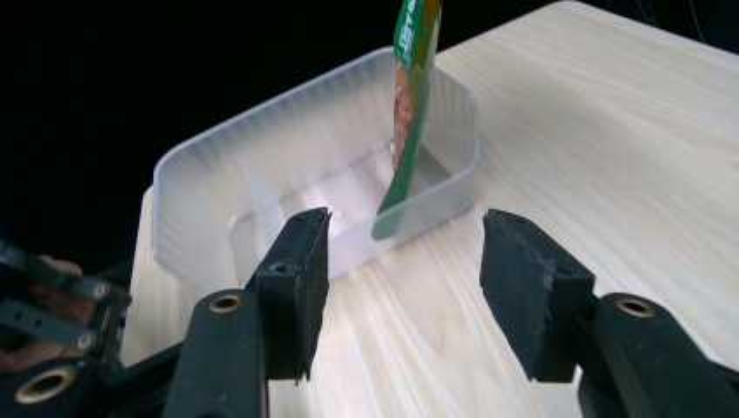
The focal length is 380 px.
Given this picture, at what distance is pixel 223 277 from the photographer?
0.313 metres

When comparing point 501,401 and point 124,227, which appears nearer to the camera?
point 501,401

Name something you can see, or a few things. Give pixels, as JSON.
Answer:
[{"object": "clear plastic bin", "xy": [201, 175]}]

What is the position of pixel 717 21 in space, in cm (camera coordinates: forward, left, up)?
(103.7, -95.4, 51.4)

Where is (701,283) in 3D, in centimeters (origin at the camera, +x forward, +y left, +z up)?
(22.8, -20.1, -4.5)

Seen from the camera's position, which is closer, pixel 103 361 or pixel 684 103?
pixel 103 361

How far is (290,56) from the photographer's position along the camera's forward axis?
92.6 centimetres

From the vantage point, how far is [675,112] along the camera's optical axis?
0.324m

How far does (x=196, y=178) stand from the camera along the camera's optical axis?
33.4 centimetres

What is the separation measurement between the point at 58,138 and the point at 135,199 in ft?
0.729

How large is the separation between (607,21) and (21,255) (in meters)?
0.576

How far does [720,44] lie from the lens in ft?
3.454

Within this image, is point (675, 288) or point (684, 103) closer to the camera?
point (675, 288)

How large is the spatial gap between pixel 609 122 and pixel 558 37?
0.172m

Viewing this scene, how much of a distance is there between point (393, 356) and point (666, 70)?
14.67 inches

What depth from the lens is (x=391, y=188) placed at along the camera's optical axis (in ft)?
0.837

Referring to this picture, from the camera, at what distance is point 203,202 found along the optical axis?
1.121ft

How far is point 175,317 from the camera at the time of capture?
32.3cm
